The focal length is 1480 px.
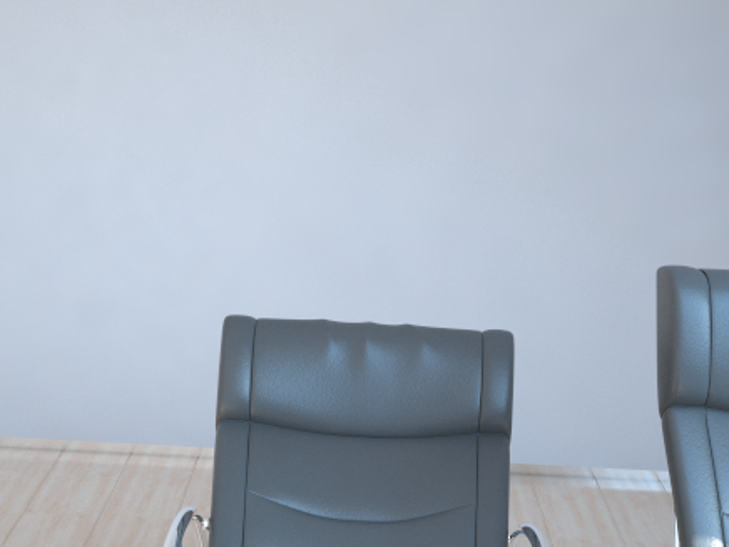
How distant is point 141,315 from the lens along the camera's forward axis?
5480mm

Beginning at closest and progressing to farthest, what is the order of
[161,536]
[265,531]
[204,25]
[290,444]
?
[265,531] < [290,444] < [161,536] < [204,25]

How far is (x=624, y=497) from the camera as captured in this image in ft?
17.7

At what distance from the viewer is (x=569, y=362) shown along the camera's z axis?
18.1 feet

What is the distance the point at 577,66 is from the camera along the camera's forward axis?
208 inches

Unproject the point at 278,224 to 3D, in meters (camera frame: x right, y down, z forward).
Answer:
(-0.31, -0.18, 5.41)

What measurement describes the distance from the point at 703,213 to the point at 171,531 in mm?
2958

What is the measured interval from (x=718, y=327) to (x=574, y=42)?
2.45 metres

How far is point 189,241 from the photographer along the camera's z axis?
214 inches

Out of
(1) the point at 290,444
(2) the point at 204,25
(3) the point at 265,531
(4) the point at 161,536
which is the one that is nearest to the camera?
(3) the point at 265,531

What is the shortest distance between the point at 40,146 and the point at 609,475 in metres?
2.43

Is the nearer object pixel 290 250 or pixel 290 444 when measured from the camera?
pixel 290 444

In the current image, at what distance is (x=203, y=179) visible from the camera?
5.38 m

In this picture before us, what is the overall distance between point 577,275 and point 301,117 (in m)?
1.16

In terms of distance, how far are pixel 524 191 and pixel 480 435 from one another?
75.4 inches

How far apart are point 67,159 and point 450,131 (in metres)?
1.38

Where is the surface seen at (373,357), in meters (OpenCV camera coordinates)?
(0.02, 0.21, 3.67)

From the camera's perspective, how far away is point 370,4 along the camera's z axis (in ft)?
17.3

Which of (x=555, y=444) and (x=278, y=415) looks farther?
(x=555, y=444)

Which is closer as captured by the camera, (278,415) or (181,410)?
(278,415)

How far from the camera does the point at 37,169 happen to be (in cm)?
538

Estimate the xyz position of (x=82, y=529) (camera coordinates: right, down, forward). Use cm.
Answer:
(-91, 83, 482)

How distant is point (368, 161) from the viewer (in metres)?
5.37
